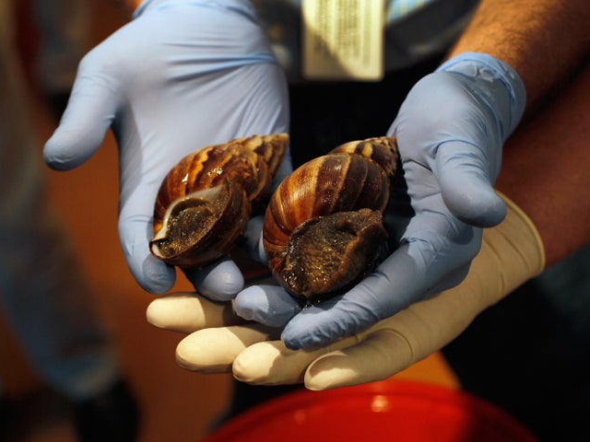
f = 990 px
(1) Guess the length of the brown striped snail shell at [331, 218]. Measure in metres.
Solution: about 0.096 m
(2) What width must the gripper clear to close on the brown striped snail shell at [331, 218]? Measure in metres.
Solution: about 0.062 m
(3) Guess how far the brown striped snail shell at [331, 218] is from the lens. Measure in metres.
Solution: about 0.531 m
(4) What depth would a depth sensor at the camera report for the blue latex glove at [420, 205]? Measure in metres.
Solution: about 0.556 m
